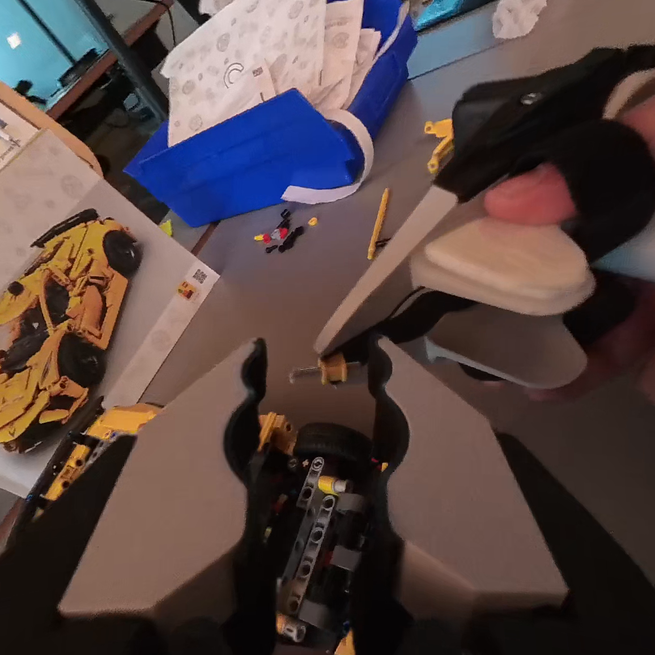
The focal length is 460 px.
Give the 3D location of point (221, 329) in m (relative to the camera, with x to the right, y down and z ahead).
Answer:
(-0.098, 0.007, 0.423)

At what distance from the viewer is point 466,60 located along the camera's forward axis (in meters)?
0.510

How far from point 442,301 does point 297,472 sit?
117 mm

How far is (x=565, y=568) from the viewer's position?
0.064 meters

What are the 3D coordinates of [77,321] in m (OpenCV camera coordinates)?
(-0.219, -0.001, 0.400)

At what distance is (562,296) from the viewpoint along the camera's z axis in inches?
4.68

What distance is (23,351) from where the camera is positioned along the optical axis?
36.7 cm

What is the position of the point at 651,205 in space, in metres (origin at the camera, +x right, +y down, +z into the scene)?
(0.085, -0.030, 0.126)

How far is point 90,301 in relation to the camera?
41.2cm

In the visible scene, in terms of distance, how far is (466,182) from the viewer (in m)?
0.146

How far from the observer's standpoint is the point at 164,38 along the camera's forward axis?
4017mm

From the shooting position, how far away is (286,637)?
173mm

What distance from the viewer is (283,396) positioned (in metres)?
0.319
